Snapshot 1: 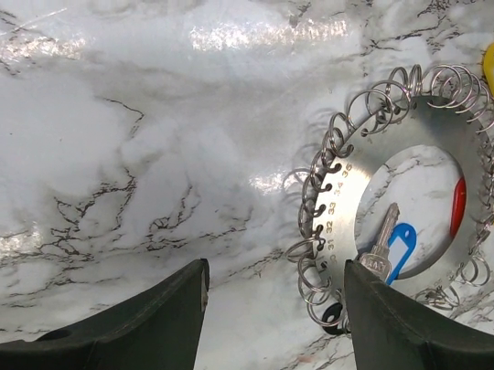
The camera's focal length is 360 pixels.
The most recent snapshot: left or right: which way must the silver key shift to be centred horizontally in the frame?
left

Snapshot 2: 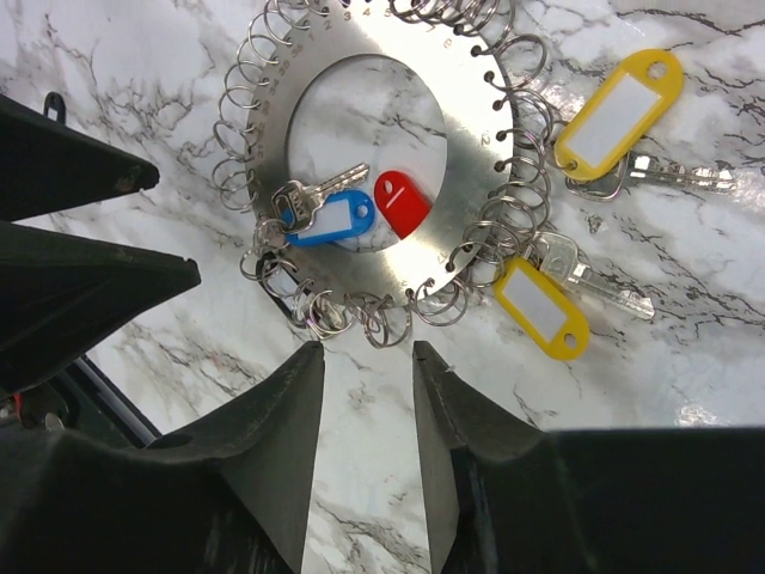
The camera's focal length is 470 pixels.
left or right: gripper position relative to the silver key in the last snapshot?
left

